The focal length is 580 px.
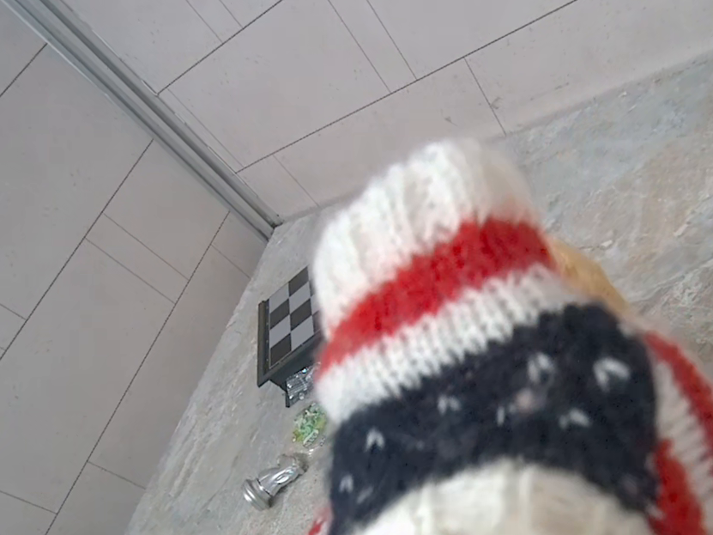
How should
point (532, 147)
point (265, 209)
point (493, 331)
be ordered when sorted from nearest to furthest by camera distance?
point (493, 331) < point (532, 147) < point (265, 209)

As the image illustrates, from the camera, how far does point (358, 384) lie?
0.263 ft

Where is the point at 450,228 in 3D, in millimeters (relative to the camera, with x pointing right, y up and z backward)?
(13, 4, -81)

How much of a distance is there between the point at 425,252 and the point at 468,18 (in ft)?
1.801

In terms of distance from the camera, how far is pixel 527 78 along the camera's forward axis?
591mm

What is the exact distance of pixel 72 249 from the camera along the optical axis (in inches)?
29.65

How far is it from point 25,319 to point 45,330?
2.1 cm

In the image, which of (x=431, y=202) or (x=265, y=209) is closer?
(x=431, y=202)

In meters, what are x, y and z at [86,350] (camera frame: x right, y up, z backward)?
(-0.303, -0.098, -0.733)

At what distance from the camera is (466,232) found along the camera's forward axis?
81 millimetres

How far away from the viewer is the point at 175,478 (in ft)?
2.070

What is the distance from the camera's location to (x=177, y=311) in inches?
32.01

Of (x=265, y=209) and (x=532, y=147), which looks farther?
(x=265, y=209)

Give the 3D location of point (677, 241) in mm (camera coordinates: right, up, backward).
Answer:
(219, 17, -373)

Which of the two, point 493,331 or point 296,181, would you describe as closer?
point 493,331

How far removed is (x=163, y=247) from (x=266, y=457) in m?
0.365

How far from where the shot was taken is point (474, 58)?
602 millimetres

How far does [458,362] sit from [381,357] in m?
0.011

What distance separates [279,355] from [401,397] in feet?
1.637

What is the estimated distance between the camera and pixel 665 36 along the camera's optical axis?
505 millimetres

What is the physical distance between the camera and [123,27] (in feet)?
2.514

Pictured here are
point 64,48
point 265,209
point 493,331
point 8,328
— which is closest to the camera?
point 493,331

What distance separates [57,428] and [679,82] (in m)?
0.706
